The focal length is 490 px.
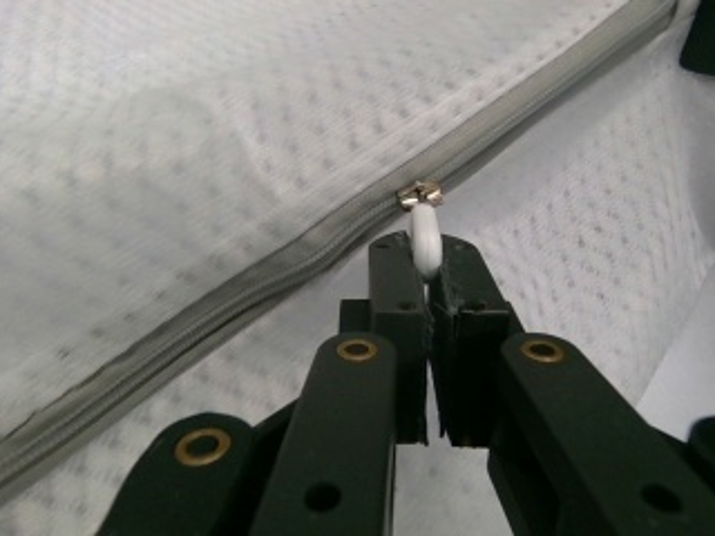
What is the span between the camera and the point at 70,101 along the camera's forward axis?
0.144m

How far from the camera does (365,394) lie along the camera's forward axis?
64mm

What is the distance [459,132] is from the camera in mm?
120

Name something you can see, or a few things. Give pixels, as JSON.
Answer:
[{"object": "grey zipper tape", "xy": [233, 302]}]

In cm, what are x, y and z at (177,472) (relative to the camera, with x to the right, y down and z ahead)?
(-2.0, 2.3, 5.4)

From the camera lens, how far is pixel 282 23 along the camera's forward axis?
0.187 m

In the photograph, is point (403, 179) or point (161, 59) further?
point (161, 59)

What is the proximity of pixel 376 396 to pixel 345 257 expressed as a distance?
0.072 meters

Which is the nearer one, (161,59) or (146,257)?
(146,257)

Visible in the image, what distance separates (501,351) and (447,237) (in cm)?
3.8

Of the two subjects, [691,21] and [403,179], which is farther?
[691,21]

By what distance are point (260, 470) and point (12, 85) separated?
0.143 meters

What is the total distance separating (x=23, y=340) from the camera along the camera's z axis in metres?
0.110

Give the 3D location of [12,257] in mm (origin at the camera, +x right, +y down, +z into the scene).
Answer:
(-81, -2, 115)

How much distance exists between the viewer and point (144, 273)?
12.1cm

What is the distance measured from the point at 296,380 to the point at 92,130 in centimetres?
9.0

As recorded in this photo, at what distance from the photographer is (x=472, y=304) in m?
0.079

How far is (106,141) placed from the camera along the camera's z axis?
0.135 metres
